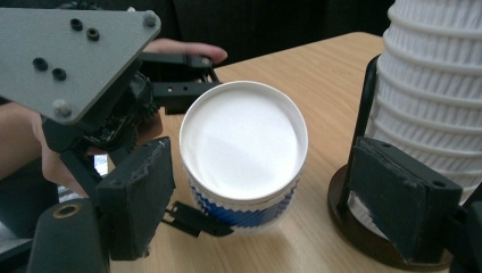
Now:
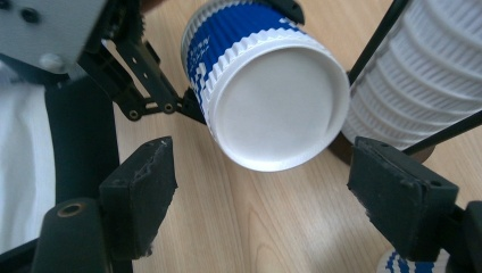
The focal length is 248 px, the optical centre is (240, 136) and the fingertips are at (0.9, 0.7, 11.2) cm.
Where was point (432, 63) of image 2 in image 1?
[423, 127]
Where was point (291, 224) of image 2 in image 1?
out of view
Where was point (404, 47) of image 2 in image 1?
[390, 121]
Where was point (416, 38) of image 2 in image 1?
[397, 111]
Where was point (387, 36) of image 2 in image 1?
[370, 118]
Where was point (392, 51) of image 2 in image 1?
[381, 128]
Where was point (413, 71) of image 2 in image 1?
[408, 139]
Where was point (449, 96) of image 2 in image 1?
[457, 155]
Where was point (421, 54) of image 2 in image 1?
[408, 122]
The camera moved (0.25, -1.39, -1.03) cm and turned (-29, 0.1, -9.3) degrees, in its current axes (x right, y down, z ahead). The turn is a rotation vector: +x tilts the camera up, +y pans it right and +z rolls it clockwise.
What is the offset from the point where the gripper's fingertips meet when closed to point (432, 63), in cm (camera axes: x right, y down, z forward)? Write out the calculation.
Same point in image 1: (423, 127)
Lens distortion: small
With the camera's turn undone = (423, 127) rotated by (29, -0.1, 9.3) degrees = (456, 24)
Parallax in y = 24 − 63 = -39 px
Pixels from centre = 24 − 136 = -112 px
Depth = (focal length × move down − pixels from centre × move ahead) ÷ parallax = (248 × (-1.39) − (-112) × (-1.03)) ÷ (-39) = (-344.72 − 115.36) ÷ (-39) = -460.08 ÷ (-39) = 11.8 cm
Right of the camera = (x − centre x) × depth ÷ focal length = (432 − 240) × 11.8 ÷ 248 = 9.1 cm
Down from the camera = (y − centre y) × depth ÷ focal length = (63 − 136) × 11.8 ÷ 248 = -3.5 cm
From the fingertips = (right, down, depth) − fingertips = (9.1, -3.5, 11.8) − (0.9, 0.7, 11.2) = (8.2, -4.2, 0.6) cm
Between the fingers? no
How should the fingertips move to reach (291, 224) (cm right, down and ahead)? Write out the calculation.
Same point in image 1: out of view, so can't triangulate
Depth ≈ 20.1 cm
Right of the camera = (x − centre x) × depth ÷ focal length = (291 − 240) × 20.1 ÷ 248 = 4.1 cm
Down from the camera = (y − centre y) × depth ÷ focal length = (224 − 136) × 20.1 ÷ 248 = 7.1 cm
From the fingertips = (right, down, depth) − fingertips = (4.1, 7.1, 20.1) − (0.9, 0.7, 11.2) = (3.2, 6.4, 8.9) cm
Between the fingers? no
